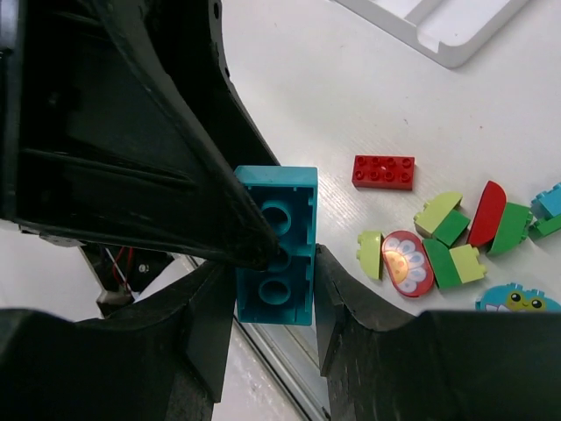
Question: How far is it from the point at <359, 408> over to the point at <465, 190>?
A. 336 mm
B. 706 mm
C. 160 mm
Answer: A

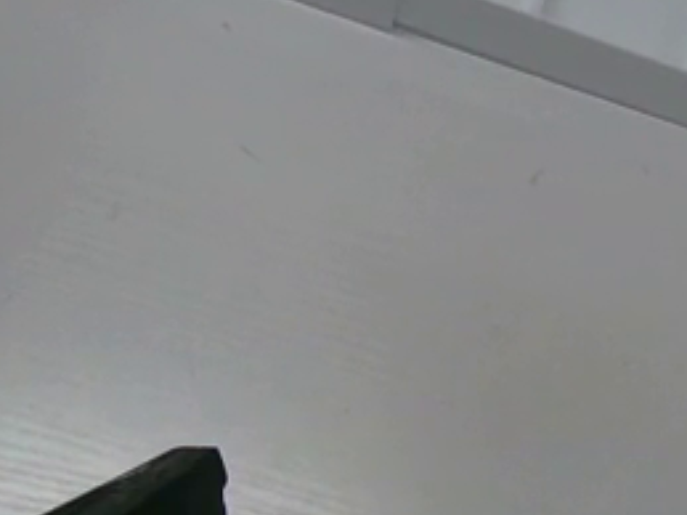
Question: How far is it from the point at <285, 418> over to the point at <584, 362>?
A. 119 mm
B. 57 mm
Answer: A

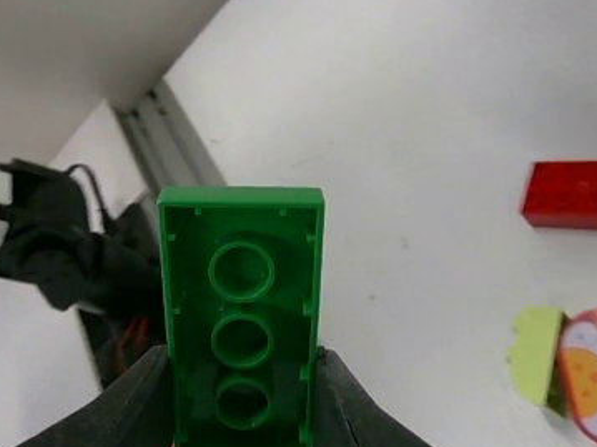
Question: How far is it from the point at <561, 301> over to the point at <338, 171>?
A. 423 mm
B. 195 mm
C. 89 mm
D. 41 mm
Answer: B

